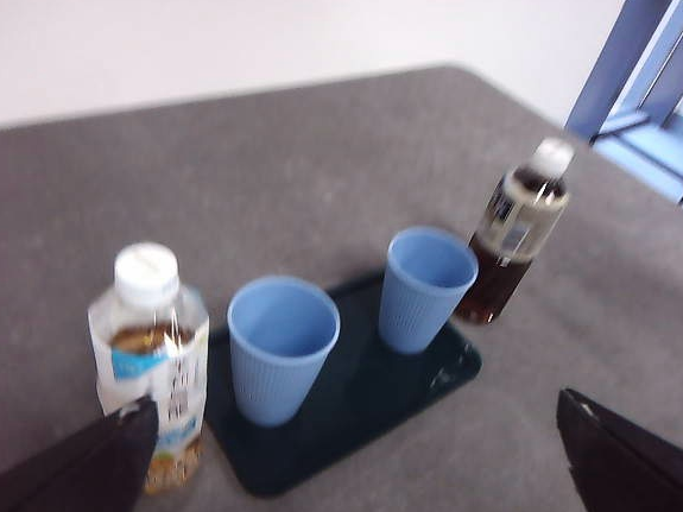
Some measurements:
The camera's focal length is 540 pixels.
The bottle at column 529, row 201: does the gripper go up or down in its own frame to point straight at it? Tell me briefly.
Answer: You'd move down.
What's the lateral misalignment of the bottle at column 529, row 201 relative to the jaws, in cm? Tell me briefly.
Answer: 15.7 cm to the right.
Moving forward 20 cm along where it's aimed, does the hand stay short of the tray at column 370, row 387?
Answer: yes
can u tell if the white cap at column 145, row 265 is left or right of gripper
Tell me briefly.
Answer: Left.
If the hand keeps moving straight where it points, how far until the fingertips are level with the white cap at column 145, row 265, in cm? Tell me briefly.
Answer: Looks like 16.0 cm.
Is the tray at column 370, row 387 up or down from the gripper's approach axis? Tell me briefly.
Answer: You'd move down.
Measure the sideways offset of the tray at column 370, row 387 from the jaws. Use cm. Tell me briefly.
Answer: My estimate is 0.9 cm to the right.
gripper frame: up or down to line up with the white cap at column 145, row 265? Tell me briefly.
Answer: The gripper should go down.
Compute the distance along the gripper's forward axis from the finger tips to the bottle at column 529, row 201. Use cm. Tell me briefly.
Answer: Around 39.0 cm to go.
